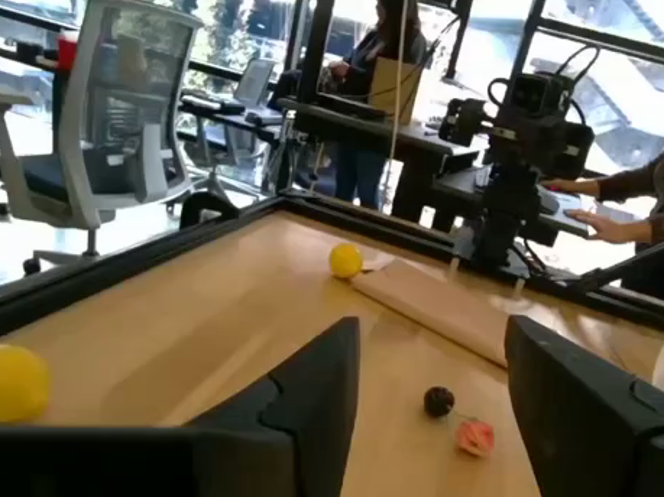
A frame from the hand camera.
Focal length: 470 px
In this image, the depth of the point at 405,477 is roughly 0.3 m.
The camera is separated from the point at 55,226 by 1.6 m.
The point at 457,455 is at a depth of 0.3 m.
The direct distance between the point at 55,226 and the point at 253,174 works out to 1.8 m.
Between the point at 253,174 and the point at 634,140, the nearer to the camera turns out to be the point at 634,140.
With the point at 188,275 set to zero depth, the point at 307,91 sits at 0.7 m.
